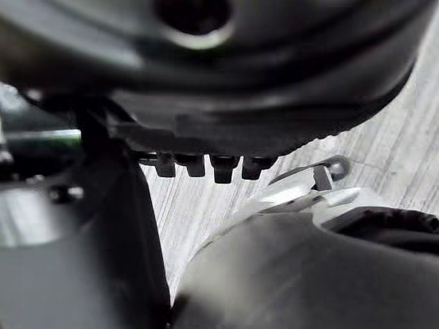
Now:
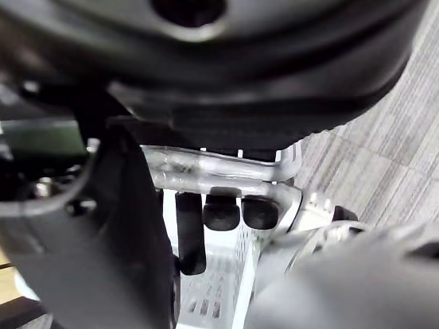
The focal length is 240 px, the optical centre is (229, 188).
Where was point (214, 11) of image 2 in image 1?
on the gripper
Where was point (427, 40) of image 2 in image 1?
hidden
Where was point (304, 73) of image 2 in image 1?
on the gripper
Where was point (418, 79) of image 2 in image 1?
hidden
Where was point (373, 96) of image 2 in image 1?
on the gripper
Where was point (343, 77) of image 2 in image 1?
on the gripper
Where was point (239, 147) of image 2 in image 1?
on the gripper
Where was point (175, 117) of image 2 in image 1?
on the gripper
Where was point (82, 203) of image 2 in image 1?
on the gripper
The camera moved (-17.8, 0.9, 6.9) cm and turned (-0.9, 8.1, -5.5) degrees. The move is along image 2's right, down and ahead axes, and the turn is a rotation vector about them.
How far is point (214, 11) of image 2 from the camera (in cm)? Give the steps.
Same point in image 1: it moves with the camera, so can't triangulate
Estimated depth ≈ 4.0 cm
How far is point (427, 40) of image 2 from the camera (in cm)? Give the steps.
Same point in image 1: hidden, so can't triangulate
Estimated depth ≈ 55.0 cm
